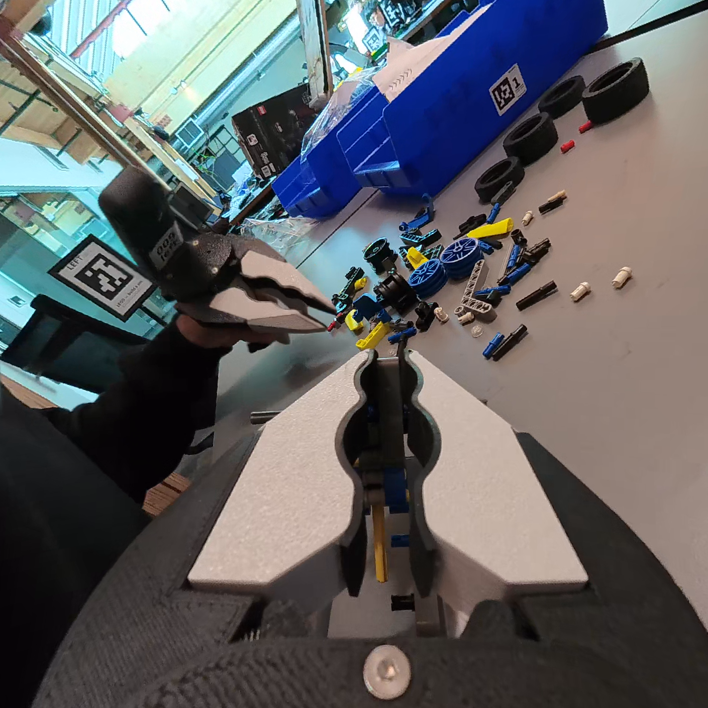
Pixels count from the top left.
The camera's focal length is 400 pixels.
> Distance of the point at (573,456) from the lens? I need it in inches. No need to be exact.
About 6 inches
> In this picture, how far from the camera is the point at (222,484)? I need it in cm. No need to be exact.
About 8 centimetres
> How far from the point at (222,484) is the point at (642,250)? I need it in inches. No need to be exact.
About 9 inches
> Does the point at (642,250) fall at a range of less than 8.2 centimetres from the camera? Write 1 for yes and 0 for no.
0
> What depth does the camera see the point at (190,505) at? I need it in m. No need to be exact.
About 0.08 metres
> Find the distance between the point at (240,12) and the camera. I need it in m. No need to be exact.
About 5.49 metres
